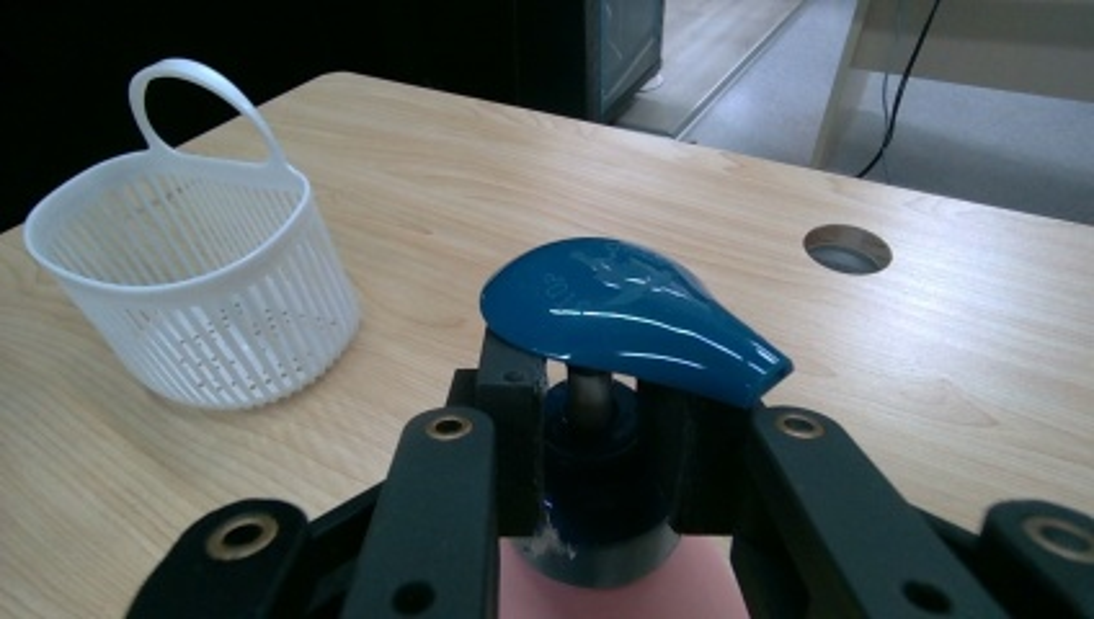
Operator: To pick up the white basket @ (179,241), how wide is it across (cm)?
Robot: 10.7 centimeters
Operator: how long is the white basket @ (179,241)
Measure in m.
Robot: 0.156 meters
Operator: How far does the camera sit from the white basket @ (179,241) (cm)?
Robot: 32.2 centimeters
